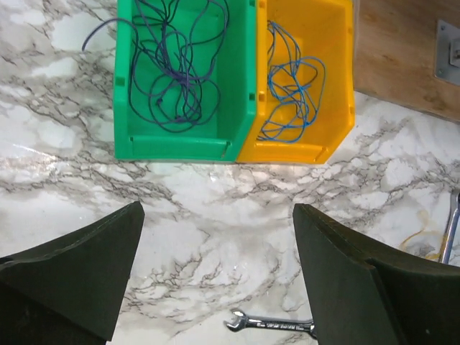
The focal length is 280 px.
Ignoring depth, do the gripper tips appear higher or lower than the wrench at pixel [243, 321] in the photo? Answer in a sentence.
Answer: The gripper tips are higher in the photo.
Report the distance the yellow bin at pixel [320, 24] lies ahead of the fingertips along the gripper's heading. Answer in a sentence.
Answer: Projected onto the approach axis, the distance from the fingertips to the yellow bin at pixel [320, 24] comes to 10.4 inches.
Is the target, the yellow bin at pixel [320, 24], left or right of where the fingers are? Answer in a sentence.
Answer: The yellow bin at pixel [320, 24] lies to the gripper's right.
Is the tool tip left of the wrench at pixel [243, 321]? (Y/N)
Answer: Y
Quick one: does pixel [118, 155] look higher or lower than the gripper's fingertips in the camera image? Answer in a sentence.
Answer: In the camera image, pixel [118, 155] appears higher than the gripper's fingertips.
